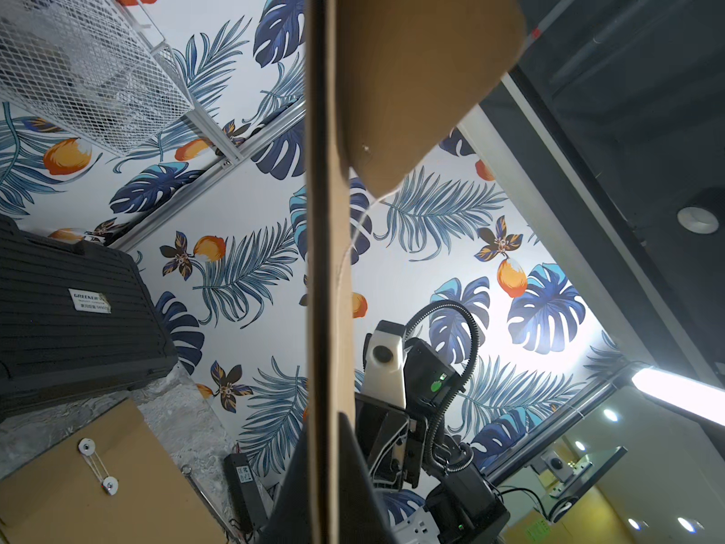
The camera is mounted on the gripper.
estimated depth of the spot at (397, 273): 85.1 cm.
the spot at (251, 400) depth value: 82.4 cm.
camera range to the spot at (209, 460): 63.4 cm.
